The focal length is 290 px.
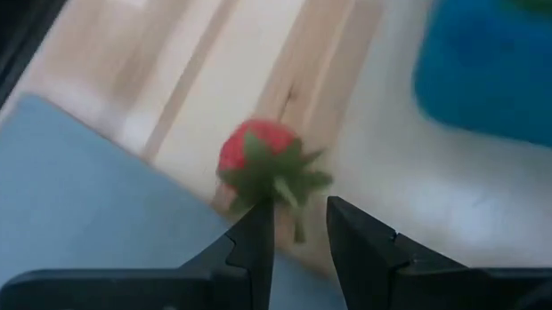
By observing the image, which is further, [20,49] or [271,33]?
[20,49]

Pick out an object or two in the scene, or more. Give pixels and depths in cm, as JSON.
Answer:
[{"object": "strawberry", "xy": [258, 161], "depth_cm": 12.1}]

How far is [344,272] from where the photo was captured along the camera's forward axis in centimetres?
8.6

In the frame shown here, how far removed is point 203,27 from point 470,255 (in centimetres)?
15.8

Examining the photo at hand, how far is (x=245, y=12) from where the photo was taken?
14.9 centimetres

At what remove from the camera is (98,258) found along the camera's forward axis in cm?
12.6

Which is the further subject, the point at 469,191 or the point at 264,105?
the point at 264,105

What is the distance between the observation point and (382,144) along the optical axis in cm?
12.0

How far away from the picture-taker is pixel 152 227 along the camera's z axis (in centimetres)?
12.6

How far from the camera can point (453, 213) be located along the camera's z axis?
4.30 inches

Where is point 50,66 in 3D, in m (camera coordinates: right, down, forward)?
(-0.131, -0.052, 0.165)

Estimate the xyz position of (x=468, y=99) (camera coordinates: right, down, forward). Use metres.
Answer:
(0.079, -0.023, 0.118)

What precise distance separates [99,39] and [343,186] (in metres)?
0.157

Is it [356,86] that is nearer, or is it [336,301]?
[336,301]

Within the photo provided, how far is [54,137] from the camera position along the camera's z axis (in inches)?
5.83

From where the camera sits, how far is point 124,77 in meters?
0.153

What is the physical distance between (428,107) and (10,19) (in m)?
0.243

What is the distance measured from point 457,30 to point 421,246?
107mm
